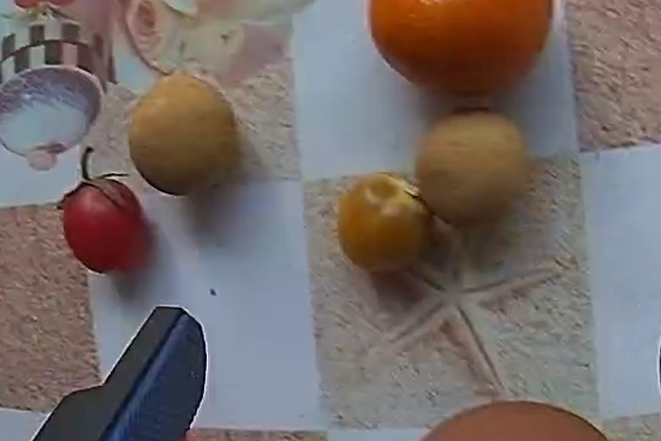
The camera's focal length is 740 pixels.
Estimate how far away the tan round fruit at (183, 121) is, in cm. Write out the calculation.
True size ~ 2.7 cm
Endpoints: (183, 75), (183, 194)
Size in pixels = 194 - 75 = 119 px
Depth = focal length * true size / size in pixels = 740 * 2.7 / 119 = 16.8 cm
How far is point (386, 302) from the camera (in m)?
0.171
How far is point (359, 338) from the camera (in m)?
0.172
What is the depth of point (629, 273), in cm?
16.2
